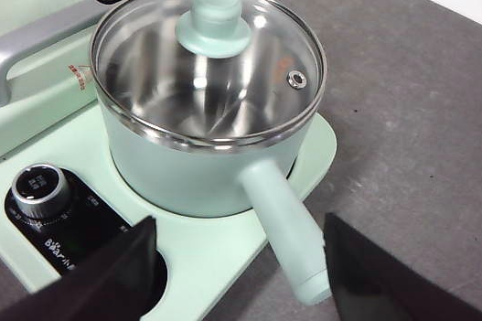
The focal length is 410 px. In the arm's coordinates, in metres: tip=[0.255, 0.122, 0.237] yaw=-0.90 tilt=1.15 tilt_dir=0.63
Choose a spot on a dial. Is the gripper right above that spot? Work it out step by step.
Dial: at (40, 187)
Going straight down, the gripper lands: below the picture
Error right in the picture ≈ -0.122 m
Error up in the picture ≈ 0.101 m
Picture right, in the arm's axes = (cos(yaw), sin(yaw)) = (cos(-0.90), sin(-0.90)) = (0.622, -0.783)
Picture up, in the arm's axes = (-sin(yaw), cos(yaw)) = (0.783, 0.622)
Move = error right · picture right + error up · picture up = -0.122 · (0.622, -0.783) + 0.101 · (0.783, 0.622) = (0.003, 0.158) m
Goal = tip + move = (0.255, 0.122) + (0.003, 0.158) = (0.258, 0.280) m
Distance to move = √(0.003² + 0.158²) = 0.158 m
Lined up (within 0.02 m)? 0.158 ≥ 0.02, so no
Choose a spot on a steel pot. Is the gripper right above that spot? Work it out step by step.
Steel pot: at (217, 149)
Going straight down, the gripper lands: below the picture
Error right in the picture ≈ -0.008 m
Error up in the picture ≈ 0.092 m
Picture right, in the arm's axes = (cos(yaw), sin(yaw)) = (cos(-0.90), sin(-0.90)) = (0.622, -0.783)
Picture up, in the arm's axes = (-sin(yaw), cos(yaw)) = (0.783, 0.622)
Move = error right · picture right + error up · picture up = -0.008 · (0.622, -0.783) + 0.092 · (0.783, 0.622) = (0.067, 0.063) m
Goal = tip + move = (0.255, 0.122) + (0.067, 0.063) = (0.322, 0.185) m
Distance to move = √(0.067² + 0.063²) = 0.092 m
Lined up (within 0.02 m)? 0.092 ≥ 0.02, so no
